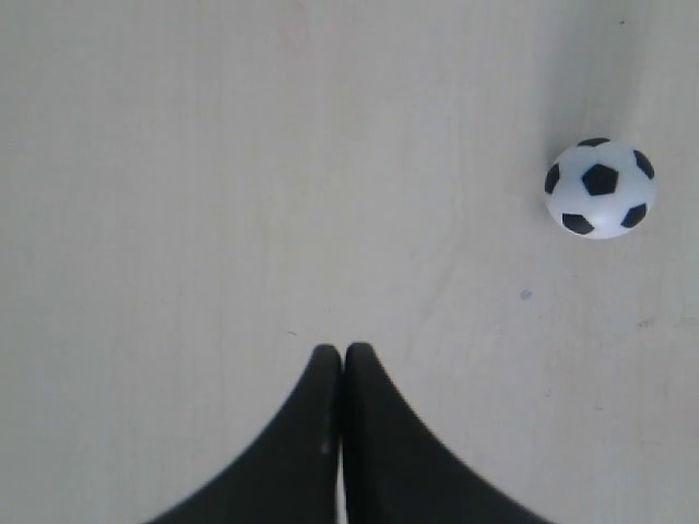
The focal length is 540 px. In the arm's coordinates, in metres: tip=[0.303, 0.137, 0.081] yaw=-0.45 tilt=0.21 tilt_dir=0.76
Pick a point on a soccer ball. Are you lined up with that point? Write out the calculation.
Soccer ball: pixel (601, 185)
Where the gripper would land: (325, 284)
Gap right in the picture ≈ 0.087 m
Gap up in the picture ≈ 0.042 m
Picture right, in the arm's axes = (cos(yaw), sin(yaw)) = (cos(-0.45), sin(-0.45)) = (0.900, -0.435)
Picture up, in the arm's axes = (-sin(yaw), cos(yaw)) = (0.435, 0.900)
Move = gap right · picture right + gap up · picture up = 0.087 · (0.900, -0.435) + 0.042 · (0.435, 0.900) = (0.097, 0.000) m
Goal = tip + move = (0.303, 0.137) + (0.097, 0.000) = (0.400, 0.137) m
Length of the move = √(0.097² + 0.000²) = 0.097 m
Lined up (within 0.02 m)? 0.097 ≥ 0.02, so no
